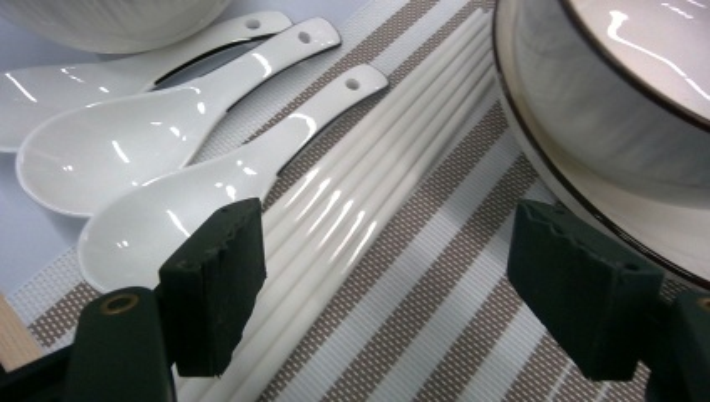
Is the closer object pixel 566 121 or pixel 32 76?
pixel 566 121

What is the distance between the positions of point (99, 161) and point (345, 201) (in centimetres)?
9.1

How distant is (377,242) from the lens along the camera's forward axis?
5.49 inches

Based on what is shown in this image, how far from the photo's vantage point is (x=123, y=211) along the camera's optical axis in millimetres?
125

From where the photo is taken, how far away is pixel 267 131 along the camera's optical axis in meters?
0.156

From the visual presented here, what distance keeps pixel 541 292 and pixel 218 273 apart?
0.229 ft

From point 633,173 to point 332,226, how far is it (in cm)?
9.4

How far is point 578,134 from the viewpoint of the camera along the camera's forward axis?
0.103m

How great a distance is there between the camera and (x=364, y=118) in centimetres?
15.5

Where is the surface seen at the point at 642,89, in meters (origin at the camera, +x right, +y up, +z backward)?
(0.064, 0.024, -0.080)

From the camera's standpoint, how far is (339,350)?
125mm

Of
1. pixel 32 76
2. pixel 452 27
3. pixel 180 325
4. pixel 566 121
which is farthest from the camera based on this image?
pixel 452 27

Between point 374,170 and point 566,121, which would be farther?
point 374,170

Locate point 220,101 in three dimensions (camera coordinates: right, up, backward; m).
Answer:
(-0.054, 0.040, -0.147)

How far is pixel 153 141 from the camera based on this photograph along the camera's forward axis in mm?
141

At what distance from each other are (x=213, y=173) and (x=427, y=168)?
0.276ft

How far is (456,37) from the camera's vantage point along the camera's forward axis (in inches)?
6.90
